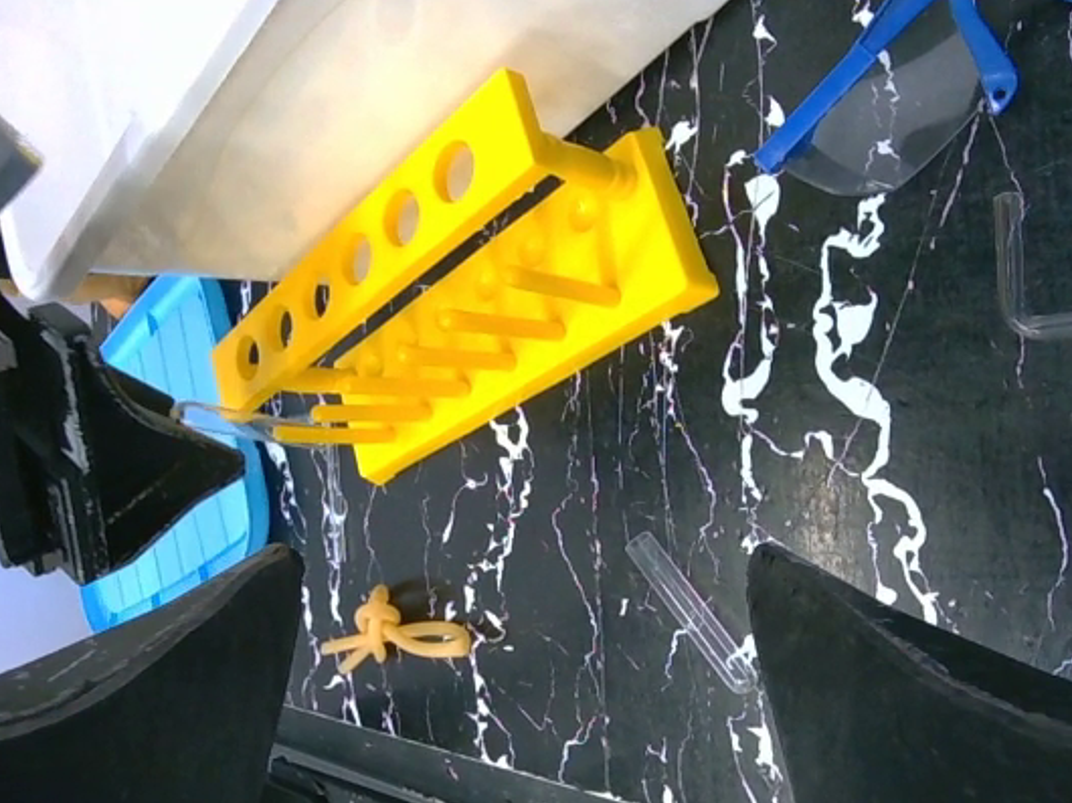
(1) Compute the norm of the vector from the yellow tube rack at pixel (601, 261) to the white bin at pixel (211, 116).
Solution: around 6.2 inches
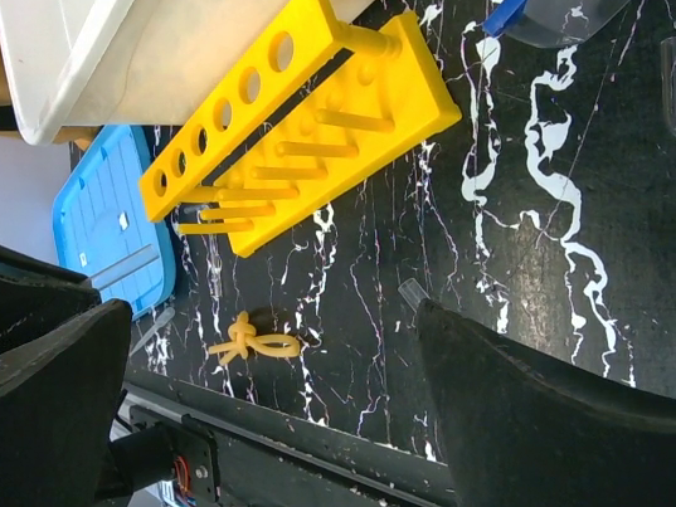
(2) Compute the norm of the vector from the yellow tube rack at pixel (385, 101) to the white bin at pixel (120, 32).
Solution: around 6.4 inches
